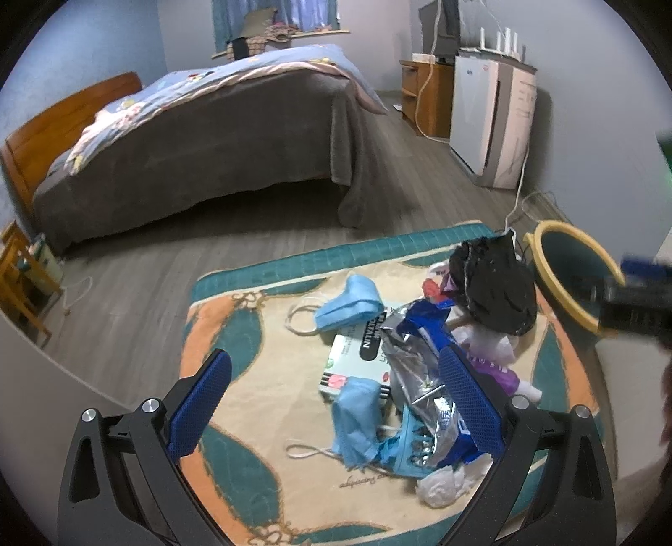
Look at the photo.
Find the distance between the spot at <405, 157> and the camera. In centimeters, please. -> About 117.1cm.
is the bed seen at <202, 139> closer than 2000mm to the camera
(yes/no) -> yes
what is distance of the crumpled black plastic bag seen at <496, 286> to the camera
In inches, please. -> It's about 9.9in away.
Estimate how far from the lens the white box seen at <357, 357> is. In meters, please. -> 0.267m.
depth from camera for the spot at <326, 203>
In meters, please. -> I'd say 0.915m.
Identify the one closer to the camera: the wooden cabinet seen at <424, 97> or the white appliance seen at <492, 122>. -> The white appliance is closer.
